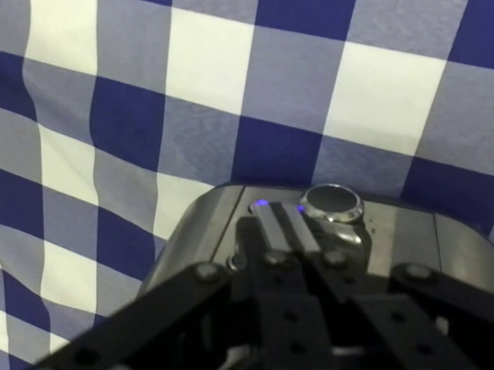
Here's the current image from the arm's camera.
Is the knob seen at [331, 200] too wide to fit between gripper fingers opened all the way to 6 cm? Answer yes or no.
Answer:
No.
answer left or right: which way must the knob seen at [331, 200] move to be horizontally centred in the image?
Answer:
Left.
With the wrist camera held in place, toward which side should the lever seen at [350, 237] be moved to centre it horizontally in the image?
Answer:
Left.
